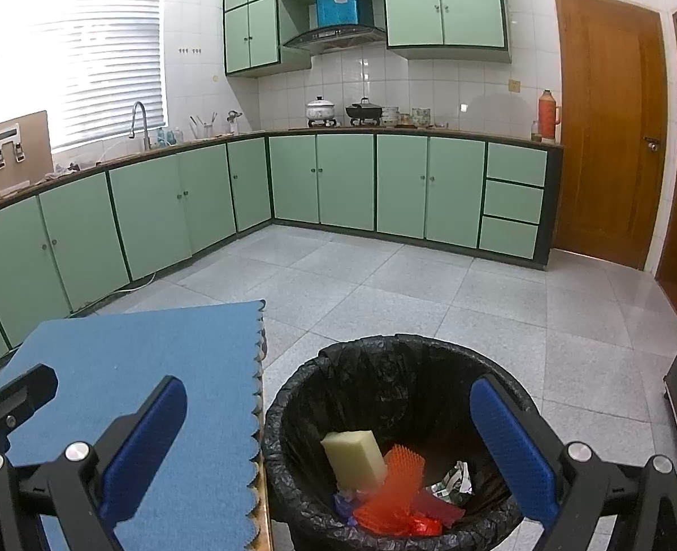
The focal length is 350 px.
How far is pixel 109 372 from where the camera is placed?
46.7cm

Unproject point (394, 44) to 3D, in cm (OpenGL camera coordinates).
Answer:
(36.9, 148.5, -185.1)

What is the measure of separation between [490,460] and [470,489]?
63 millimetres

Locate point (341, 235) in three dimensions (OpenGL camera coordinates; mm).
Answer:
(23, 287, -2491)

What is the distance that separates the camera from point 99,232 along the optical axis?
1.542 metres

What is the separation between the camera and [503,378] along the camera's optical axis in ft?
1.376

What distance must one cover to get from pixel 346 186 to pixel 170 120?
146.2cm

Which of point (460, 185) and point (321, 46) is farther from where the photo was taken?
point (321, 46)

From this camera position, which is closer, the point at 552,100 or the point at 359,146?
the point at 552,100

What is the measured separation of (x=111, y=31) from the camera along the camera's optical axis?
1.553 meters

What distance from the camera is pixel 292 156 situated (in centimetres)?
248.5

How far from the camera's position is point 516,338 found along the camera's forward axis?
1323 mm

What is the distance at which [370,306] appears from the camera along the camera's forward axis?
161.4 cm

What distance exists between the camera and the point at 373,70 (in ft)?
7.800

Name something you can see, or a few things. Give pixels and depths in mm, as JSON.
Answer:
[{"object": "trash", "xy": [395, 502], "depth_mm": 425}, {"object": "bin", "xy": [385, 365], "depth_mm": 506}]

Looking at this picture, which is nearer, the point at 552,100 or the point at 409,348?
the point at 409,348

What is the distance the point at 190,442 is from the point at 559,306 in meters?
1.748

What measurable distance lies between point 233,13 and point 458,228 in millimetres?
2571
